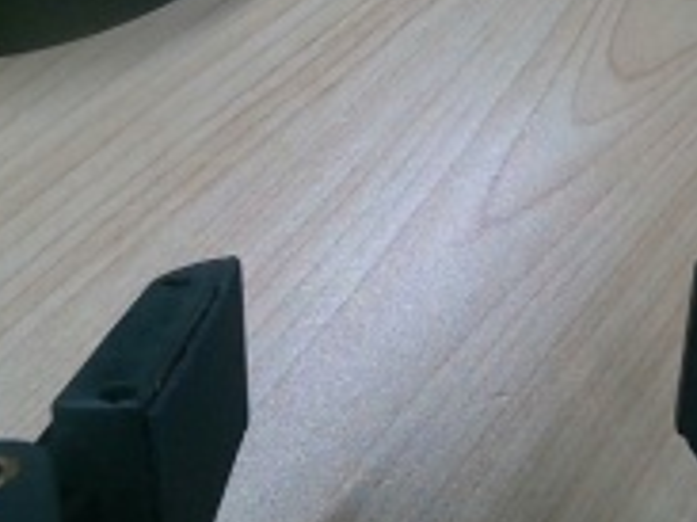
(1) Find the counter and give the pixel.
Solution: (x=569, y=104)
(2) What distance is there between the surface at (x=302, y=283) and the surface at (x=637, y=367), in millimeters? No need to be exact.
Solution: 58
(3) Tell me: the surface at (x=146, y=386) or the surface at (x=599, y=440), which is nearer the camera?
Solution: surface at (x=146, y=386)
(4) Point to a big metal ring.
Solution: Big metal ring not visible
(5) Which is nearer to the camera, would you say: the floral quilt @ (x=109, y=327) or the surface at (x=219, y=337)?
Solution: No floral quilt in this image
